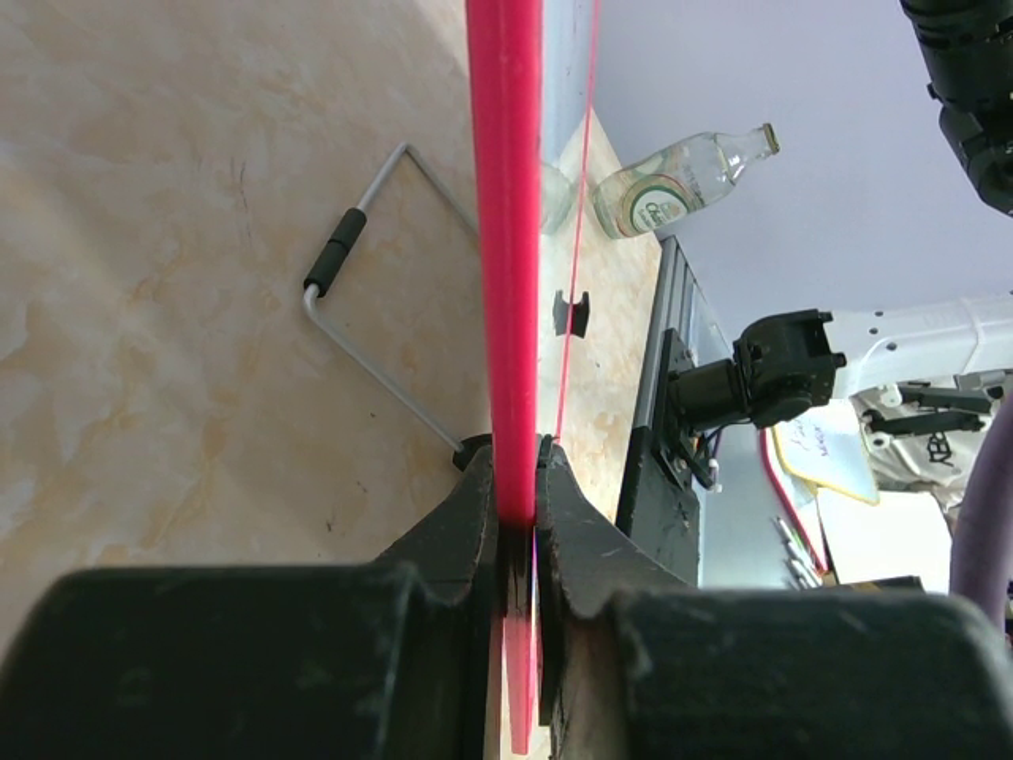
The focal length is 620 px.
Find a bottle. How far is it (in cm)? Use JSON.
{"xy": [698, 170], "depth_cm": 56.0}
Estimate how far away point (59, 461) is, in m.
0.17
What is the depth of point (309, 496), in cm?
23.8
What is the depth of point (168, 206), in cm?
22.2
